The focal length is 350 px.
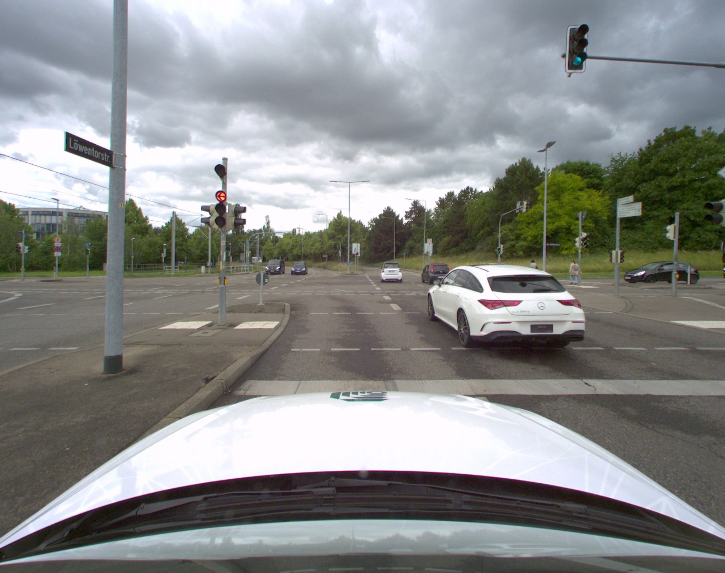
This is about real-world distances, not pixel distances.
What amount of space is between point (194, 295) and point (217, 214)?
903 cm

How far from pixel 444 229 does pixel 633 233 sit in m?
34.8

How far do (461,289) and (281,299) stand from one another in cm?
892

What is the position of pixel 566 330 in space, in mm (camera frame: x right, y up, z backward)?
(2904, -605, -5115)

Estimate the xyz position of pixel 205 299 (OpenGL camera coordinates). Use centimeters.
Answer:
(-637, -51, -1396)

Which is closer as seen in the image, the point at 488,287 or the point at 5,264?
the point at 488,287

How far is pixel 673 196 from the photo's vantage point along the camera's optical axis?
139 ft

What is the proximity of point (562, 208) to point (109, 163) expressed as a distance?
51377mm

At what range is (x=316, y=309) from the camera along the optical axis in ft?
36.0

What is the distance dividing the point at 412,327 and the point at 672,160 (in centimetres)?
5472

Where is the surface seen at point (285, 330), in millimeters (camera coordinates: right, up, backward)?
(-1731, -943, -7766)

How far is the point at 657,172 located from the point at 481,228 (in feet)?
79.1

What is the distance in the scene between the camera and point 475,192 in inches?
2691

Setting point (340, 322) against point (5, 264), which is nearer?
point (340, 322)

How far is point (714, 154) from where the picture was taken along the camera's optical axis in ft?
135

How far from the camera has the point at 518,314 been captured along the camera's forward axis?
5120mm

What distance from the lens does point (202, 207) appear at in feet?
26.0

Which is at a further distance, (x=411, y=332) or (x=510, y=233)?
(x=510, y=233)

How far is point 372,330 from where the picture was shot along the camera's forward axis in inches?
302

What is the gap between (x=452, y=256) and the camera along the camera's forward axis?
2741 inches

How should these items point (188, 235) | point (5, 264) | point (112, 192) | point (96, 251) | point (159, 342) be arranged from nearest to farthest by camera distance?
point (112, 192)
point (159, 342)
point (5, 264)
point (96, 251)
point (188, 235)

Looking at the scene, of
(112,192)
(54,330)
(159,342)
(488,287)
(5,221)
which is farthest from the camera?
(5,221)

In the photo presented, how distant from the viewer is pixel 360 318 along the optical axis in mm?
9274
